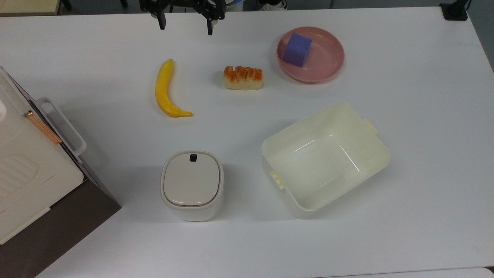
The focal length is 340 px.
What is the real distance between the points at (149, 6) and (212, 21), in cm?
11.3
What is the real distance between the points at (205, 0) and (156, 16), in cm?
9.8
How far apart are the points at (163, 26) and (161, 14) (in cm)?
2.3
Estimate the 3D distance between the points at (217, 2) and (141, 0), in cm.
13.4
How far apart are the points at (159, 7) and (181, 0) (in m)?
0.04
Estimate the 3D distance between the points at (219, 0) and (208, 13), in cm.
3.8
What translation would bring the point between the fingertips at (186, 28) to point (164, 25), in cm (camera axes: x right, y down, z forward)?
-4.2, -0.4, -0.4
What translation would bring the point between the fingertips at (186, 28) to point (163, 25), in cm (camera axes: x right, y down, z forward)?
-4.2, -0.3, -0.8
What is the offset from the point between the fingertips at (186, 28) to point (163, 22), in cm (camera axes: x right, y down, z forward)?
-4.1, -0.6, -1.4
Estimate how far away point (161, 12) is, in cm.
63.2
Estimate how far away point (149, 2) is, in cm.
61.3
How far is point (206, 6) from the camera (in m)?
0.60
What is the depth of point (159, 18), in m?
0.63
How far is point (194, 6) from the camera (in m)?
0.59
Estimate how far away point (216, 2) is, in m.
0.58
